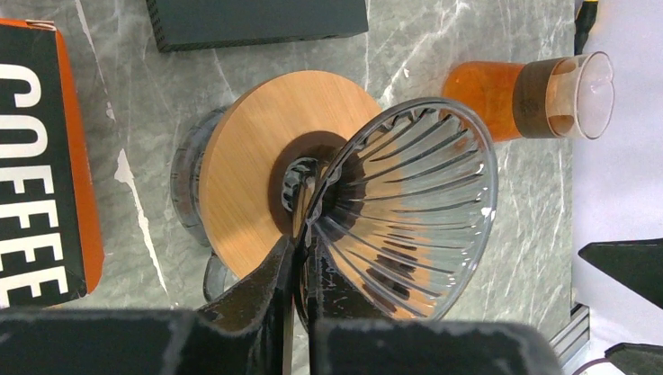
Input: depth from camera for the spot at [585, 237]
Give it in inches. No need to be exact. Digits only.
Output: 26
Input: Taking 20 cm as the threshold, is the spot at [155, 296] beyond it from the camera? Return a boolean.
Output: true
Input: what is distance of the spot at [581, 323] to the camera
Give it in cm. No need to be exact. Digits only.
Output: 69
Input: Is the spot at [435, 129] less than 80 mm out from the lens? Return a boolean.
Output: false
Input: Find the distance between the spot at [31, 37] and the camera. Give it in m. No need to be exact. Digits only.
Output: 0.17
